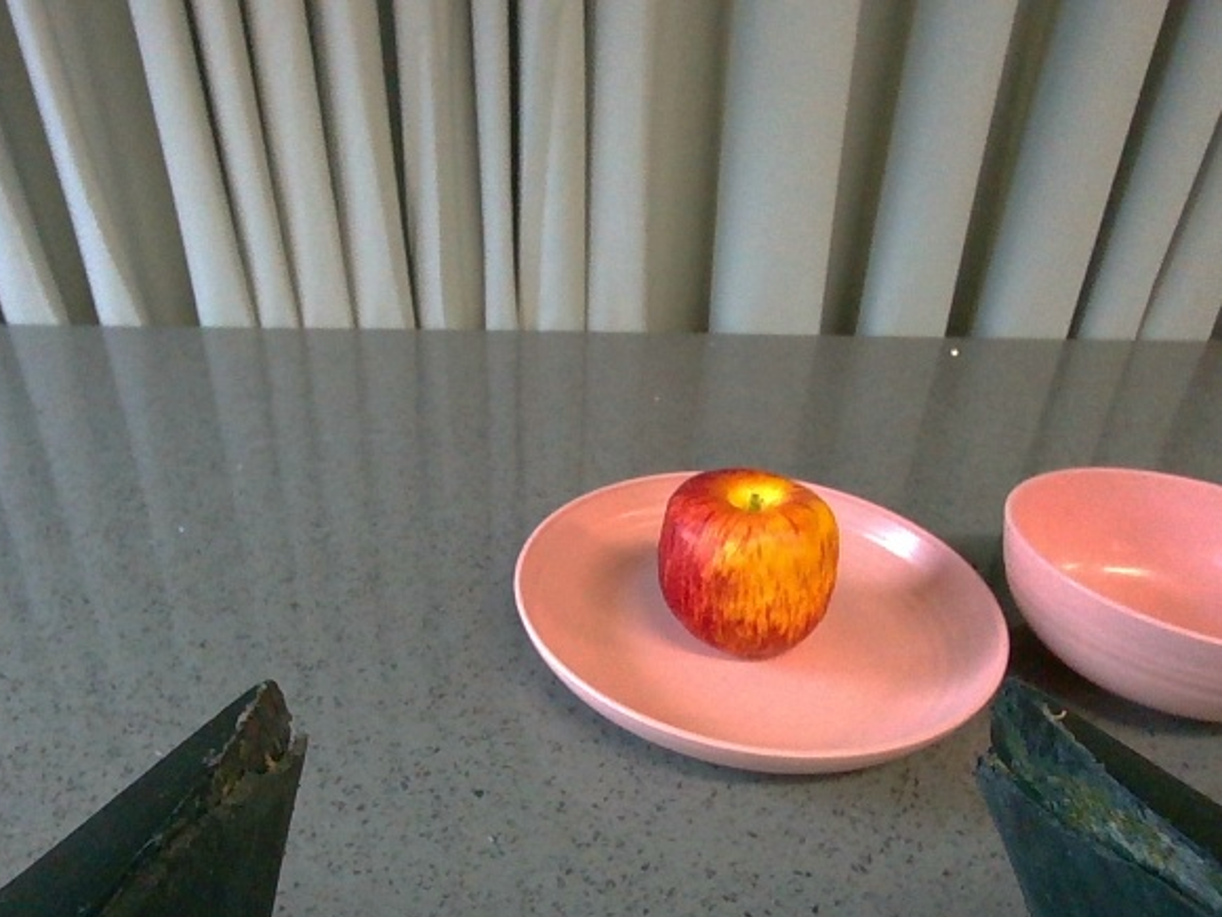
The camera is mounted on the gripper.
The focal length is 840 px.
[request] the depth at the apple, in cm?
[reply] Approximately 30.5 cm
[request] Set the gripper width for the apple: how wide is it, in cm?
[reply] Approximately 6.7 cm
[request] What's the camera depth reading for the shallow pink plate seen at (907,657), in cm?
[reply] Approximately 33.6 cm
